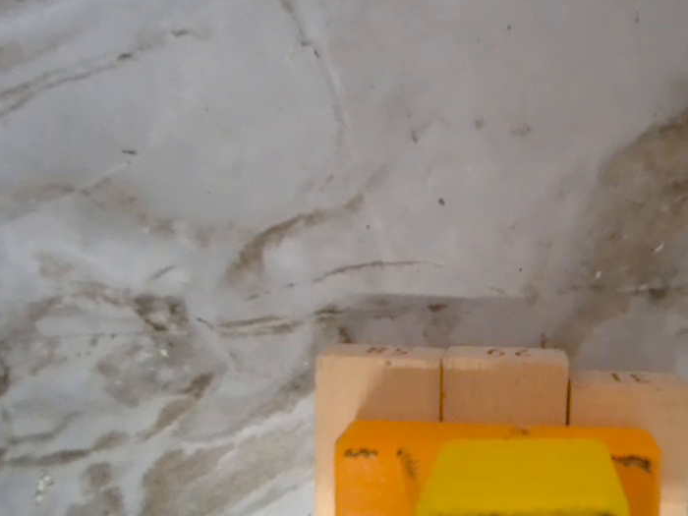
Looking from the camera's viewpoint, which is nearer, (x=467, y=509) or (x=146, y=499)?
(x=467, y=509)

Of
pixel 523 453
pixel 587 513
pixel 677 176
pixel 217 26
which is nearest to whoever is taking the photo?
pixel 587 513

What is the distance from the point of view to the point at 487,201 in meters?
0.138

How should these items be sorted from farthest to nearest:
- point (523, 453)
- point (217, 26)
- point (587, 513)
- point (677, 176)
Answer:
point (217, 26) > point (677, 176) > point (523, 453) > point (587, 513)

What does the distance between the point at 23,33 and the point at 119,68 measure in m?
0.020

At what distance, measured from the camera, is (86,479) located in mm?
163

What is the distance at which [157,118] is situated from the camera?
0.155 metres

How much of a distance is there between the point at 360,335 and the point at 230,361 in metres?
0.028

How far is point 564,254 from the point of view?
0.134 meters

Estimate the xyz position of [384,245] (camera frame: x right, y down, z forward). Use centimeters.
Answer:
(1.0, -0.2, 14.4)

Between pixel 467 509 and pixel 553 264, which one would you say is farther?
pixel 553 264

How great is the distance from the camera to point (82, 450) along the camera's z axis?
0.535 ft

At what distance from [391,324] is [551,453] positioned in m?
0.053

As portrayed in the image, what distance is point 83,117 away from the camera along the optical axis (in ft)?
0.523

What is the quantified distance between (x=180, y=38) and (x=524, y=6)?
0.070m

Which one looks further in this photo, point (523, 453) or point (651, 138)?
point (651, 138)

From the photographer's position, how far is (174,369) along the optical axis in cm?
15.7

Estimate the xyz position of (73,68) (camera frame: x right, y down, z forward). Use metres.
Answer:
(-0.051, -0.035, 0.160)

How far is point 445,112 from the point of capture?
0.458ft

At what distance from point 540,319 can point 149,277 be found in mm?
83

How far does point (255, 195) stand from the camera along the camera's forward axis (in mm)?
151

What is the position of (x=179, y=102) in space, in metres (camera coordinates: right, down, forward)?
(-0.031, -0.029, 0.154)
